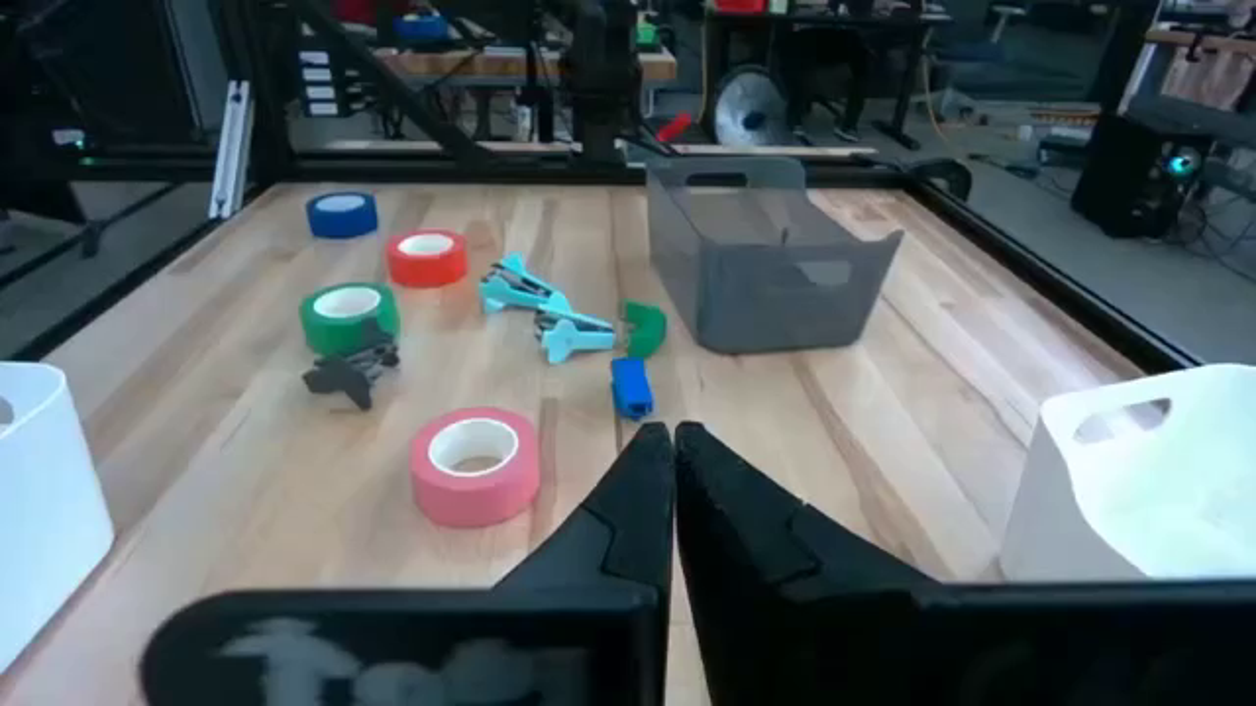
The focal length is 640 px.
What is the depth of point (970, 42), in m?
3.44
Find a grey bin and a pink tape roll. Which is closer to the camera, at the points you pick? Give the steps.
Grey bin: pixel (770, 275), depth ~ 39.7 cm
Pink tape roll: pixel (468, 499), depth ~ 29.0 cm
Compare the depths: 29.0 < 39.7
Answer: pink tape roll
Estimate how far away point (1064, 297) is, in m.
0.49
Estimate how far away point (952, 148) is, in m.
3.51
